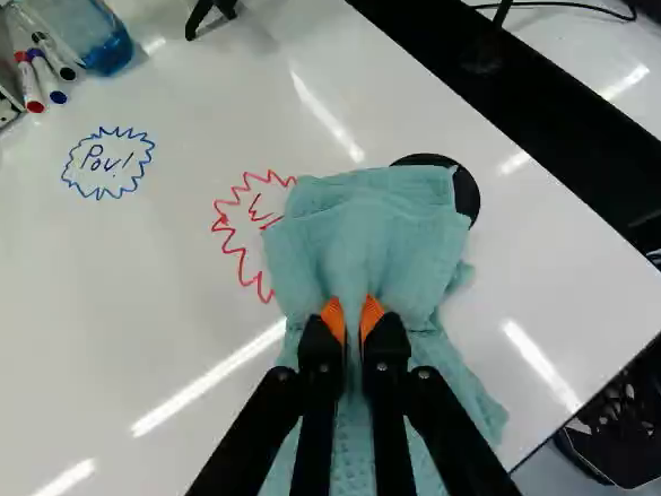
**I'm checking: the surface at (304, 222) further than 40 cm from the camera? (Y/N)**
N

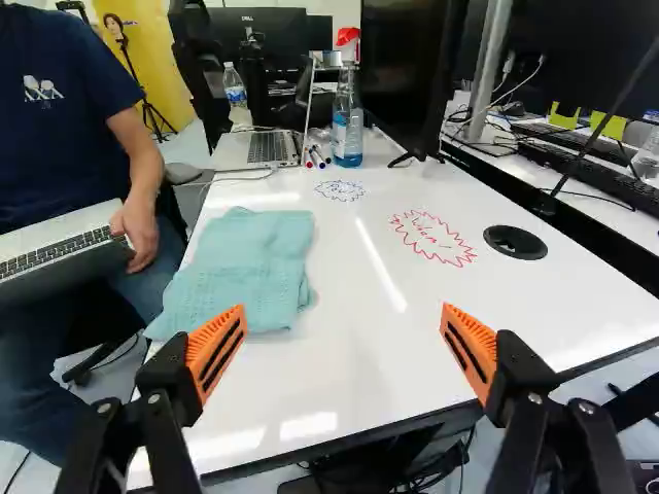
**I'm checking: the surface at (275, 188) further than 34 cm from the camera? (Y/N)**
Y

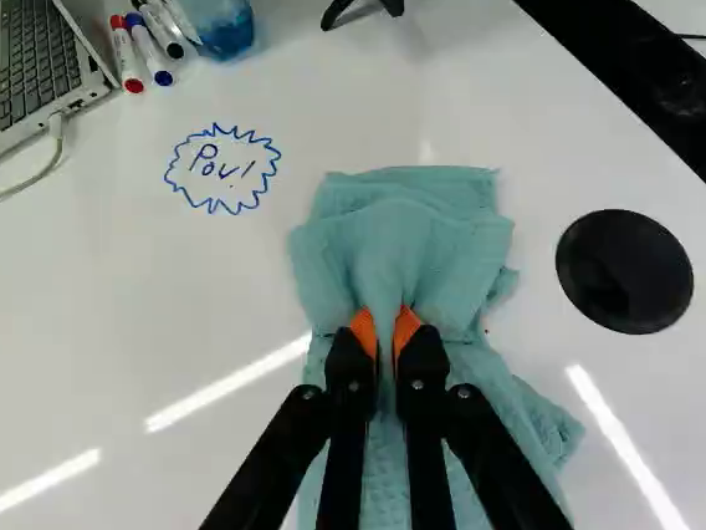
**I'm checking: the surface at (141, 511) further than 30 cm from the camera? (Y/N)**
N

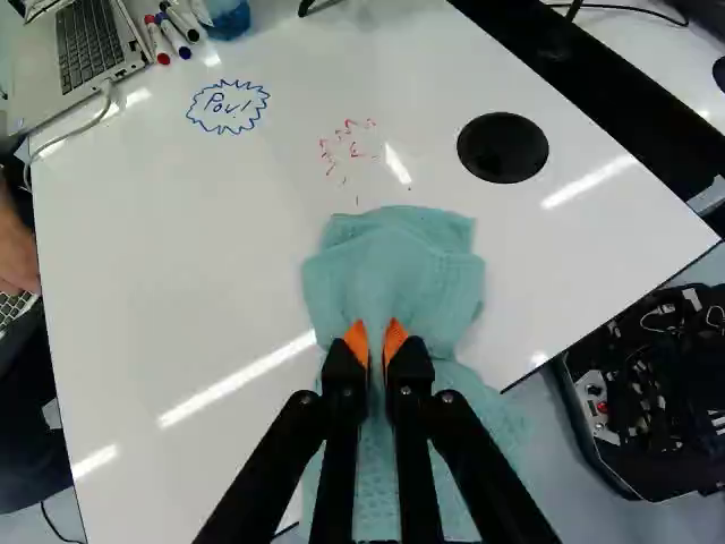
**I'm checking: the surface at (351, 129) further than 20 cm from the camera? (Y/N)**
Y

